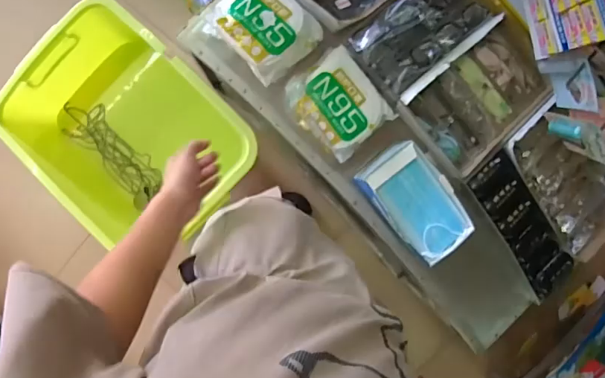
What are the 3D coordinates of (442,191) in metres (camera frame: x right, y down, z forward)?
(0.224, -0.003, 0.717)

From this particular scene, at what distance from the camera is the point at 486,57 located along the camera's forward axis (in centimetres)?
75.7

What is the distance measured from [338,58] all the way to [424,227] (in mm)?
294

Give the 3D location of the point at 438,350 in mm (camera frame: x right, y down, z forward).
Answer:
(556, 615, 1694)

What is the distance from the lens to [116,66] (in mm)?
1075

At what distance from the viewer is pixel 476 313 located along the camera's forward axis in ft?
2.634

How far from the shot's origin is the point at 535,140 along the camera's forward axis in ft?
2.421

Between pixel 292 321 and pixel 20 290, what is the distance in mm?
234

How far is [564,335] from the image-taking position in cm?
161.0

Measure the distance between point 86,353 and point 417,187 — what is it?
0.546 meters

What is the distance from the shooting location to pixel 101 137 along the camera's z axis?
43.62 inches

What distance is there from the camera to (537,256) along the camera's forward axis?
74.7cm

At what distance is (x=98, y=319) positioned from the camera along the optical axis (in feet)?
1.257

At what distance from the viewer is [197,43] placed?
0.714 metres

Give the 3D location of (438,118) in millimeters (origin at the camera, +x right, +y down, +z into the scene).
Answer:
(228, -125, 746)
